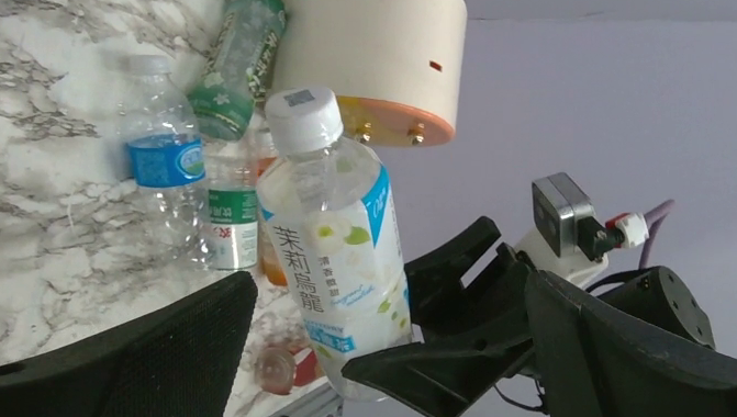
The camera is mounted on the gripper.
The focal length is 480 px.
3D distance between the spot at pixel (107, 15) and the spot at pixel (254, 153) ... 23.3cm
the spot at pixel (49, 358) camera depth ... 8.4cm
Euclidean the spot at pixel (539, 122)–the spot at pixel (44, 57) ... 74.2cm
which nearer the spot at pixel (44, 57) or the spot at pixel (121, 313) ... the spot at pixel (44, 57)
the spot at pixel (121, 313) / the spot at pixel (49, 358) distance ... 45.8cm
